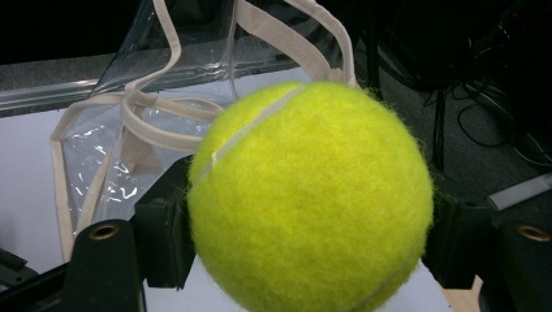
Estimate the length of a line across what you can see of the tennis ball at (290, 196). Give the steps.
Real span ≈ 6.1 cm
Edges: (188, 196), (431, 196)
Span in pixels = 431 − 188 = 243 px
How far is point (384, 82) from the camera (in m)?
1.49
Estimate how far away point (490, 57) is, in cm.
150.6
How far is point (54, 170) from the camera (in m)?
0.33
